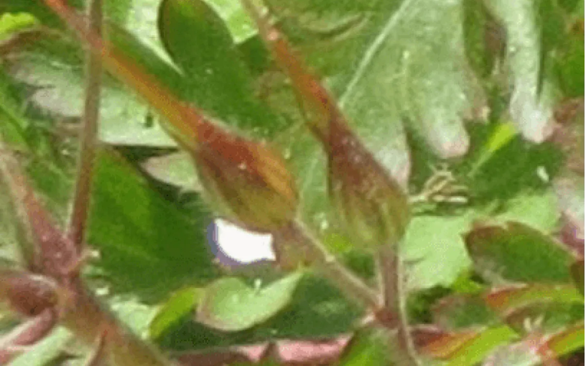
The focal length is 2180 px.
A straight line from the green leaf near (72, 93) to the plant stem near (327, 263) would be 0.031 m long.
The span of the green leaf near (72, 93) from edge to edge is 0.006 m.
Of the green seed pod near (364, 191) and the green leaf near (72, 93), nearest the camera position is the green seed pod.
